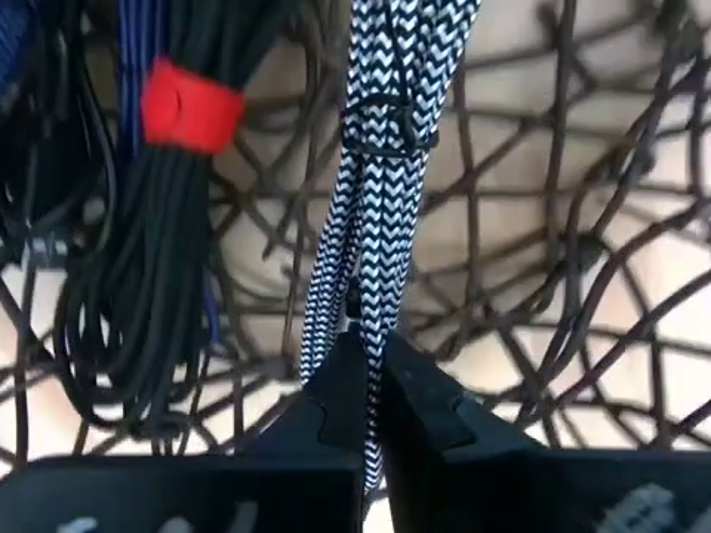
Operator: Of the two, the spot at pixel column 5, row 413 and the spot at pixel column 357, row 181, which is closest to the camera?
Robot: spot at pixel column 357, row 181
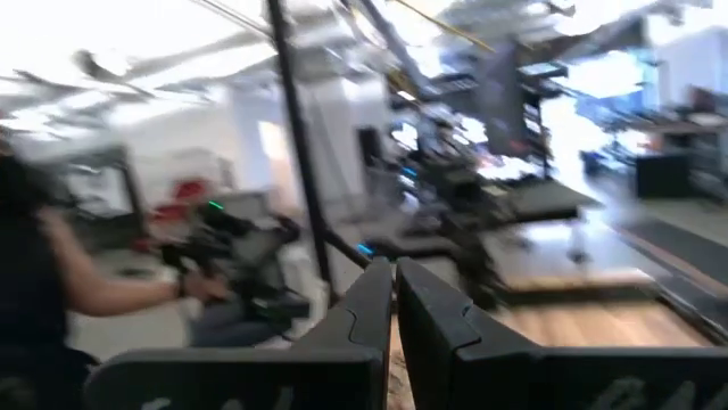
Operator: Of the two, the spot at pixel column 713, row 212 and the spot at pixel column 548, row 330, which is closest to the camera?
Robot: spot at pixel column 548, row 330
